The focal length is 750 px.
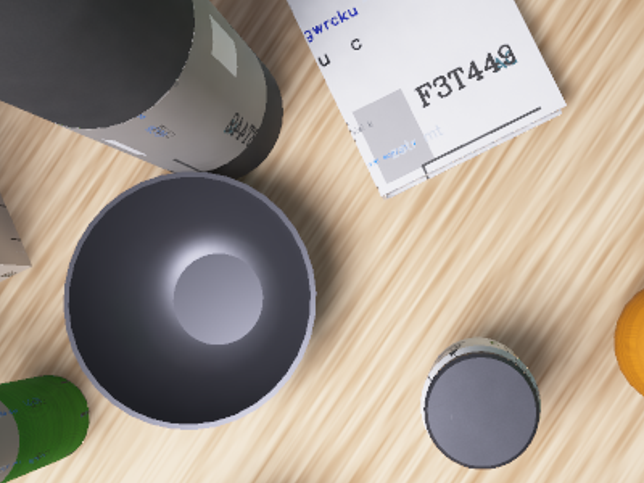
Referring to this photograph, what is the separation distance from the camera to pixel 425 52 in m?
0.439

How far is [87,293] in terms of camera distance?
0.446 meters

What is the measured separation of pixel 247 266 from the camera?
46.7 cm

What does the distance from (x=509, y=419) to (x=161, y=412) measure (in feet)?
0.643

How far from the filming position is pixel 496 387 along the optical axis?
34.7 centimetres

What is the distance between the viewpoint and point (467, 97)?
43.2cm

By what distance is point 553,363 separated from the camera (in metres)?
0.432

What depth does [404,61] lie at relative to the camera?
17.35 inches

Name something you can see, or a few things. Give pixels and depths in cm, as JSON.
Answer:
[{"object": "jar", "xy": [480, 404], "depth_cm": 34.8}]

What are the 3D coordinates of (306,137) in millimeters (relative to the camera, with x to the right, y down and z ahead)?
(-8, -64, 470)

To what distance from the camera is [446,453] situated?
34.9 cm

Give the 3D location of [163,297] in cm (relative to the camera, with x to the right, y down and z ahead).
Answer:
(-9.6, 3.4, 47.4)
